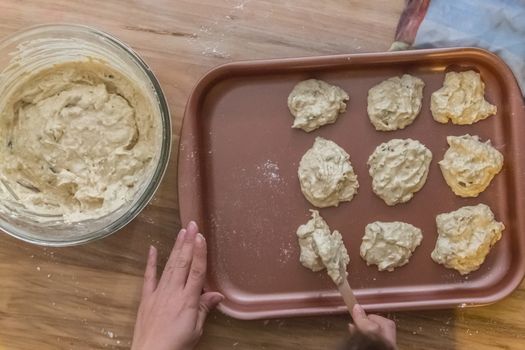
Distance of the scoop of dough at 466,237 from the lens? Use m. 1.33
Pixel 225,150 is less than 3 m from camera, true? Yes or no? yes
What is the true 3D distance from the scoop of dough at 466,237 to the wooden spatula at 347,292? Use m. 0.17
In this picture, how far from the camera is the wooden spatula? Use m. 1.30
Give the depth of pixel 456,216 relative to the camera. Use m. 1.33
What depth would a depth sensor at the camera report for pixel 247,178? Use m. 1.34
